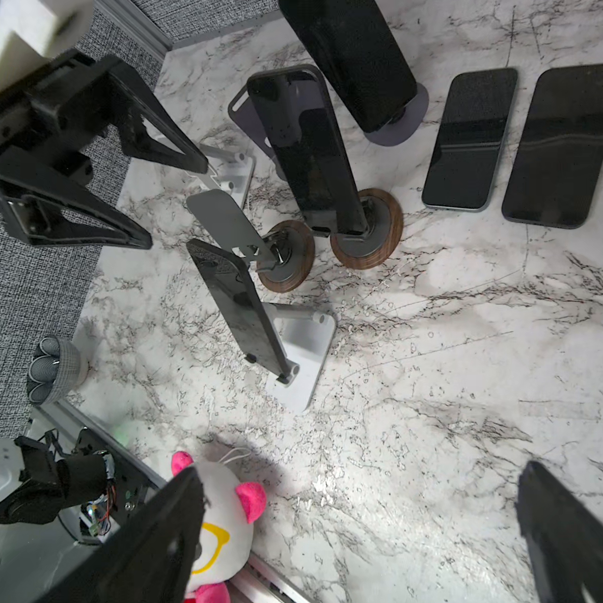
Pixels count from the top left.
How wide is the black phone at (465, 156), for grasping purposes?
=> 2.8 in
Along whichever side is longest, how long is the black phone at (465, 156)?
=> 5.8 in
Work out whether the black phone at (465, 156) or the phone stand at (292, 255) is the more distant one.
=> the phone stand
